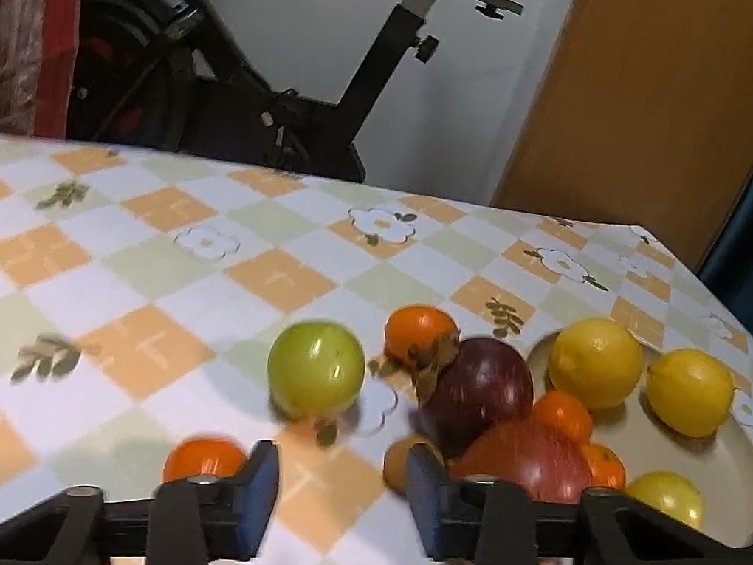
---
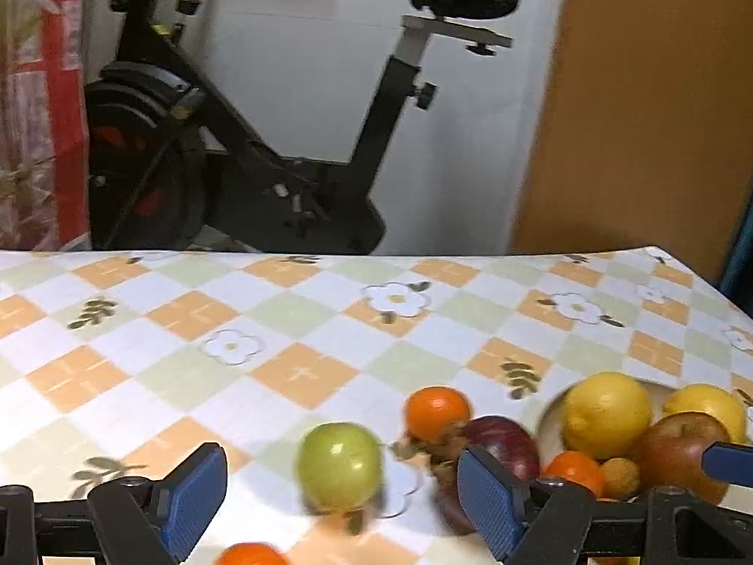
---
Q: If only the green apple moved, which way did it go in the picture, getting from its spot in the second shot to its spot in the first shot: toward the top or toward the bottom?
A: toward the top
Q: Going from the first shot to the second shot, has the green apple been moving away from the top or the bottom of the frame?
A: the top
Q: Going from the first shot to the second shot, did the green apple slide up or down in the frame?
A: down
